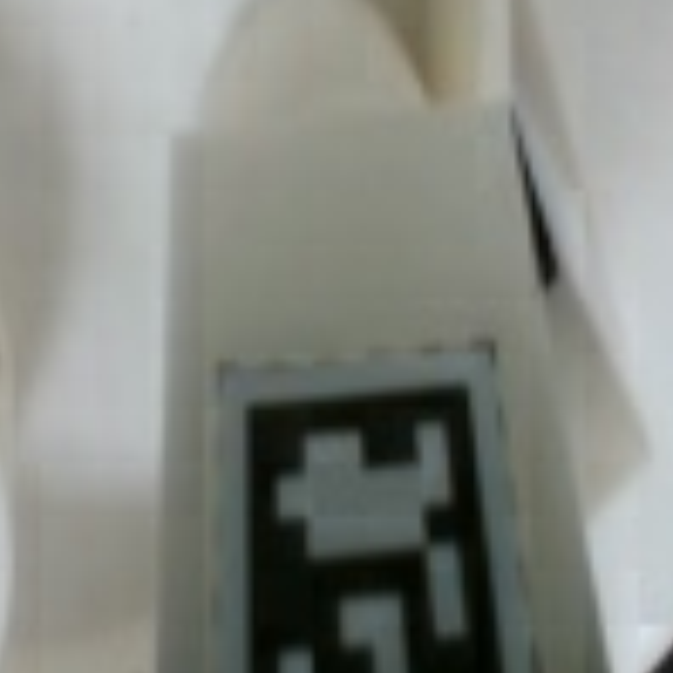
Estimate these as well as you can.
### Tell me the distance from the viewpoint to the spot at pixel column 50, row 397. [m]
About 0.147 m from the camera.

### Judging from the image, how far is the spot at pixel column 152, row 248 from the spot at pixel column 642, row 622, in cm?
Around 7.6 cm.

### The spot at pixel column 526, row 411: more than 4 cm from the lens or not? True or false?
true

